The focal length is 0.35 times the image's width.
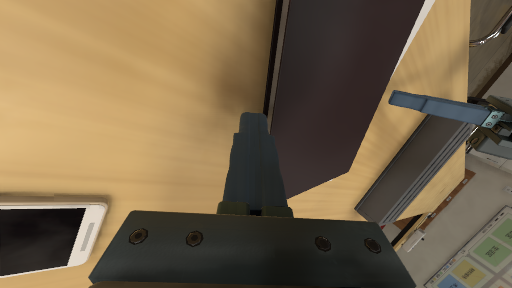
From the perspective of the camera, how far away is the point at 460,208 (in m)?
3.635

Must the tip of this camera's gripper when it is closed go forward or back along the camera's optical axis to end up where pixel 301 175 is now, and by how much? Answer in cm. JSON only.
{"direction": "forward", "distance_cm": 9.1}

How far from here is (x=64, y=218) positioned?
136 millimetres

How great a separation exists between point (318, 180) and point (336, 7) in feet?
0.707

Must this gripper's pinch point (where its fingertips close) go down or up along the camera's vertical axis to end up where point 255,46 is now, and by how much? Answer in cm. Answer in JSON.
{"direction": "up", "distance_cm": 5.8}

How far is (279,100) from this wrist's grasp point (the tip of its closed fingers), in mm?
31

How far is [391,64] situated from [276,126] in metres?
0.174

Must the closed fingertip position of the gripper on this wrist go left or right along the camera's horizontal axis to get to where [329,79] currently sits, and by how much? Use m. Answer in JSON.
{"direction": "right", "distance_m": 0.075}

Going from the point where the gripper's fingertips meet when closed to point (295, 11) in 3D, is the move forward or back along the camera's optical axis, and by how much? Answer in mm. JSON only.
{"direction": "back", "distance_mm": 29}

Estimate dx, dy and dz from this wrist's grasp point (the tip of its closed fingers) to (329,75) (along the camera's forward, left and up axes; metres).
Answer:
(0.023, -0.074, 0.048)

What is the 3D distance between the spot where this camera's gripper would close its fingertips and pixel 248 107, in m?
0.021

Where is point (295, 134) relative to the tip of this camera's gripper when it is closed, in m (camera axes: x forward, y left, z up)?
(0.041, -0.045, -0.009)

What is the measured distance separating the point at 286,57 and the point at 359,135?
0.640 ft

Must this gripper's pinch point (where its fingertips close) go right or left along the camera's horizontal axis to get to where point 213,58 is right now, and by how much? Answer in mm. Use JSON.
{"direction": "left", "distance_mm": 29}

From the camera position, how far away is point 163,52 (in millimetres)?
125

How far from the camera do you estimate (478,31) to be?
2.278m

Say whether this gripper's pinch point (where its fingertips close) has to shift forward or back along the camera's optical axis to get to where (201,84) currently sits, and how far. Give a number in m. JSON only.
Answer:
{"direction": "back", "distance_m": 0.020}

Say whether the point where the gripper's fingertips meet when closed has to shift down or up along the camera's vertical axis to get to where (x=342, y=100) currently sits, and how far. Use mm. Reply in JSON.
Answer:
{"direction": "up", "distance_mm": 30}

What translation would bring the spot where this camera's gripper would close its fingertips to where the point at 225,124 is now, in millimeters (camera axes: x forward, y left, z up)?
(10, 25, -1)

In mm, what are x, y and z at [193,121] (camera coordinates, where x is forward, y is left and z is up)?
(159, 51, 18)
